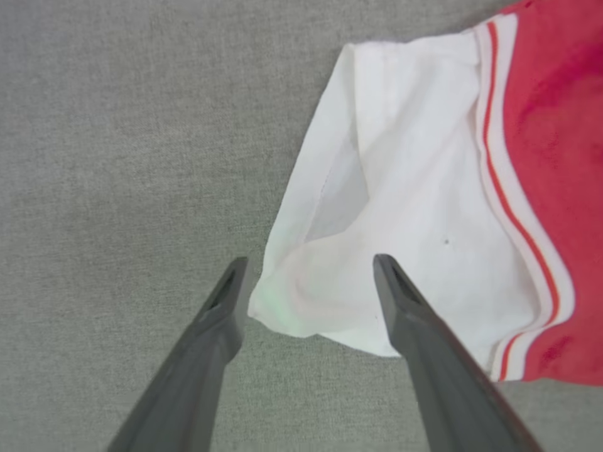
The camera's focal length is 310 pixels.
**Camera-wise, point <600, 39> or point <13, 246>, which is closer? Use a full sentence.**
Depth-wise, of point <600, 39> and point <13, 246>, the nearer is point <600, 39>.

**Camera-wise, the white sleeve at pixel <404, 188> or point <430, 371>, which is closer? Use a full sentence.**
Depth-wise, of the white sleeve at pixel <404, 188> and point <430, 371>, the nearer is point <430, 371>.

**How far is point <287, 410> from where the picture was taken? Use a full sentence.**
Looking through the camera, point <287, 410> is about 16.6 centimeters away.

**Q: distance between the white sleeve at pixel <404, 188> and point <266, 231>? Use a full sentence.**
The vector from the white sleeve at pixel <404, 188> to point <266, 231> has a length of 7.1 centimeters.

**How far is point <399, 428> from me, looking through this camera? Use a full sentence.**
Point <399, 428> lies at roughly 16.4 centimeters from the camera.

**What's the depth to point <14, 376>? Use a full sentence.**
Point <14, 376> sits 17.6 centimeters from the camera.

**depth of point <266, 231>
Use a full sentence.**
Point <266, 231> lies at roughly 15.9 centimeters from the camera.

